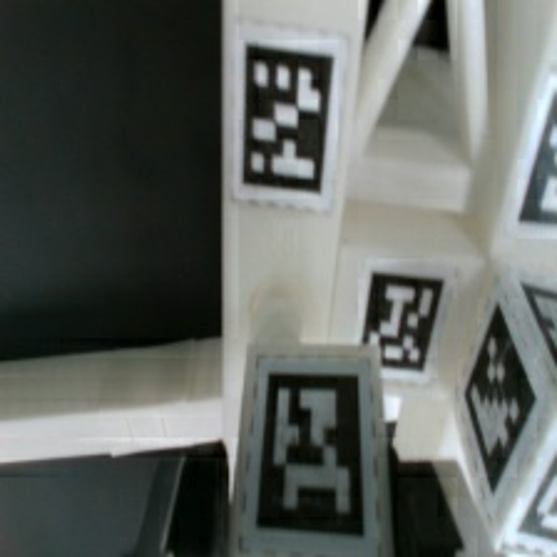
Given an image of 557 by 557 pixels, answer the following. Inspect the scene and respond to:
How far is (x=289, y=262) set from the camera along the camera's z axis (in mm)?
108

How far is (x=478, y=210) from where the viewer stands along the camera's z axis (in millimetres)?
107

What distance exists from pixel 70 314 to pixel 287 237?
0.626 feet

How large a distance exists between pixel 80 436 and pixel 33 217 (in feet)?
0.252

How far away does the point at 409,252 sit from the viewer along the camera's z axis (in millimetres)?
108

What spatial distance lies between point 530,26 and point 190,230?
0.173 m

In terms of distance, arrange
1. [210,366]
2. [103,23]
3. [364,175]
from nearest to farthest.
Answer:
[364,175]
[103,23]
[210,366]

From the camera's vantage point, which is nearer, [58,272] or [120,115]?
[120,115]

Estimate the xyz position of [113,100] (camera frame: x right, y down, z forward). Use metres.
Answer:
(-0.085, -0.049, 0.197)

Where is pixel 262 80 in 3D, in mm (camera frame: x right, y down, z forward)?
(-5, -25, 91)

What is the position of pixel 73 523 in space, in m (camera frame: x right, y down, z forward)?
(-0.167, 0.112, 0.315)

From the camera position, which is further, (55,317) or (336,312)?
(55,317)

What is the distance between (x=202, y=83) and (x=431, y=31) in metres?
0.108

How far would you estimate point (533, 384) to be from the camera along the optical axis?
8.6 cm

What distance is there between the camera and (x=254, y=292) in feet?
0.367

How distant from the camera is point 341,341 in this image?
4.67 inches

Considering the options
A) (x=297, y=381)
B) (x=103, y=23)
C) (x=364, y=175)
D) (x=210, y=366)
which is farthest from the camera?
(x=210, y=366)

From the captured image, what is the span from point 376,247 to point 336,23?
38 mm

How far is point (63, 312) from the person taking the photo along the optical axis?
242mm

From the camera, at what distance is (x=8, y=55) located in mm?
190

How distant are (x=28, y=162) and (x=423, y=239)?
20.2 cm

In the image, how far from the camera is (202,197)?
0.215 metres

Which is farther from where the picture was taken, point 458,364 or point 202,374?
point 202,374
